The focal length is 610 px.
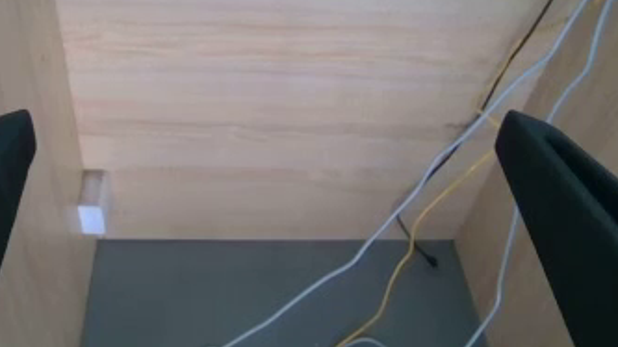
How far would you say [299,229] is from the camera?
1.240 meters

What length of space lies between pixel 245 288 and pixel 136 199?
10.42 inches

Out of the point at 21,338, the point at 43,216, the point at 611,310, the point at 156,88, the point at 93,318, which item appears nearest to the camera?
the point at 611,310

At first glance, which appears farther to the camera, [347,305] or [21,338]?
[347,305]

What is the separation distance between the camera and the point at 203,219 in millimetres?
1176

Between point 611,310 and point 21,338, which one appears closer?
point 611,310

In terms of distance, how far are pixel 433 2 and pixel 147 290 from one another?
2.291ft

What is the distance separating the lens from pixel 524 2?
907mm

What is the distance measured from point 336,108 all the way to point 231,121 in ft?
0.566

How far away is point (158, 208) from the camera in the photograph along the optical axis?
113.3 cm

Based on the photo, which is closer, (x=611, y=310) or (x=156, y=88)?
(x=611, y=310)

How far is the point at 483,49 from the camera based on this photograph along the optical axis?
961 mm

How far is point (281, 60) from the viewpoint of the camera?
914 millimetres

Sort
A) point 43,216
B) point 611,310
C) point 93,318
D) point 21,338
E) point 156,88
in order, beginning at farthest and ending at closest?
point 93,318 > point 156,88 > point 43,216 > point 21,338 > point 611,310

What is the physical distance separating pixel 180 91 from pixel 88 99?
0.144 metres

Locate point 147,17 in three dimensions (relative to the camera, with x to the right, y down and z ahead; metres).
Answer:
(-0.223, -0.214, 0.821)

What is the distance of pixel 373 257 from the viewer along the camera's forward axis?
4.073 ft

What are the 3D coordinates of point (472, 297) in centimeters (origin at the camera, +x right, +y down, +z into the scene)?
(30.5, 23.8, 123.2)

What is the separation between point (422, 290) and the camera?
4.016 ft

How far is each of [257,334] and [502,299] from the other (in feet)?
1.429

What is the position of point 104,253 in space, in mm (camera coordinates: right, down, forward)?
(-392, 156, 1143)

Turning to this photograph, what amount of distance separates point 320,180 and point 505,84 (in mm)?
350

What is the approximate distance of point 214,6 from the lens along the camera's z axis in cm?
82.5
